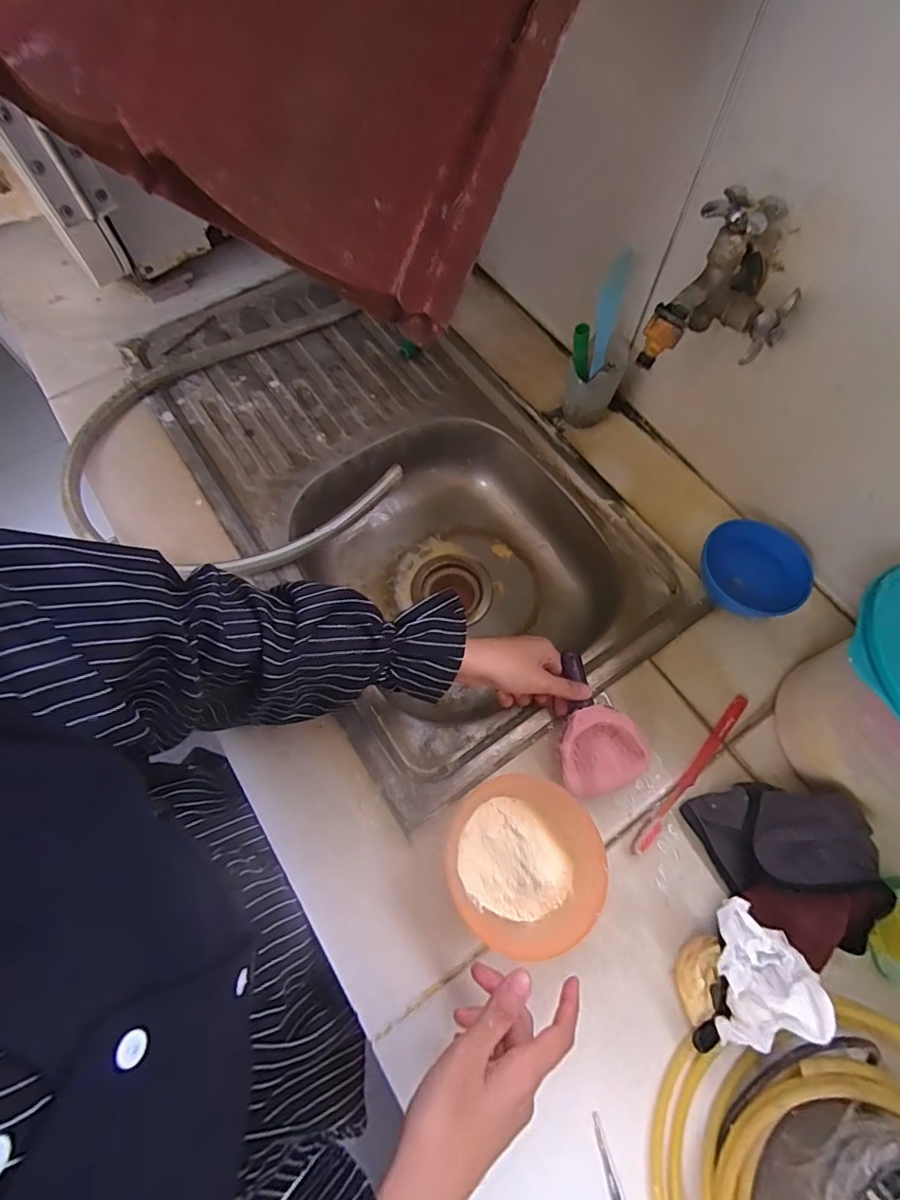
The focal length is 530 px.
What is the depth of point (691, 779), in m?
0.48
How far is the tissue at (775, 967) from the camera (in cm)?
38.8
